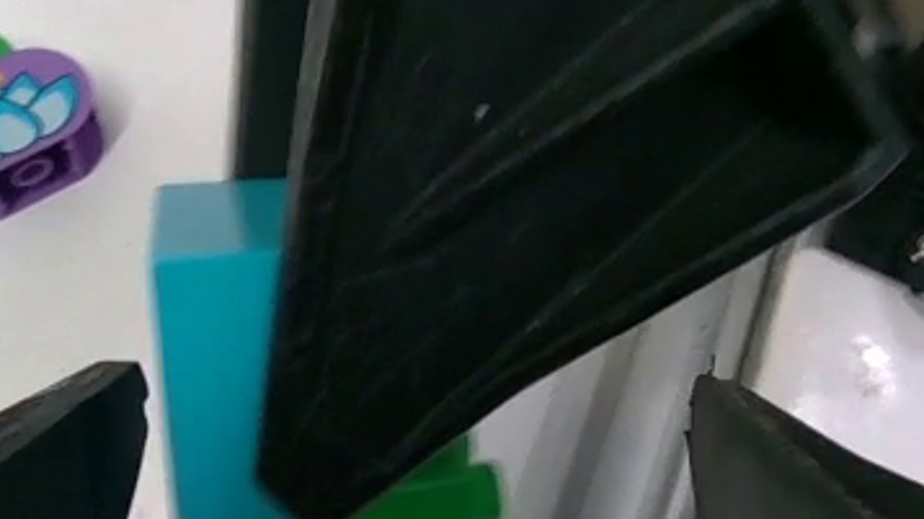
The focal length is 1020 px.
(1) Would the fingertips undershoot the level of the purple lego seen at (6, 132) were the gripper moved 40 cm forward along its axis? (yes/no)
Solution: no
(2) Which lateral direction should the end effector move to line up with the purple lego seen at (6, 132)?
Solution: left
